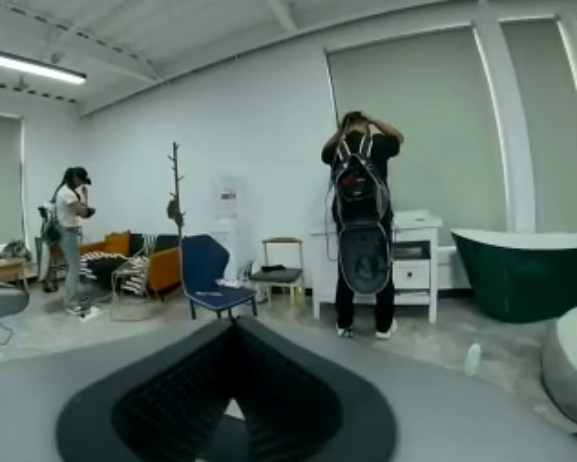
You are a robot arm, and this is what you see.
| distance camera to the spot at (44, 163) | 3.03 m. |
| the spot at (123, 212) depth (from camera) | 3.56 m. |
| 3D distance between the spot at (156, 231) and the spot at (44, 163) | 2.11 m. |
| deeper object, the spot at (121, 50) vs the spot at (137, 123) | The spot at (137, 123). |
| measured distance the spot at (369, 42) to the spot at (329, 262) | 2.17 m. |
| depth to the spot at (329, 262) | 2.24 m. |
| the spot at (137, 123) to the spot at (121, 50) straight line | 1.16 m. |
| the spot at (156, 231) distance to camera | 3.41 m. |
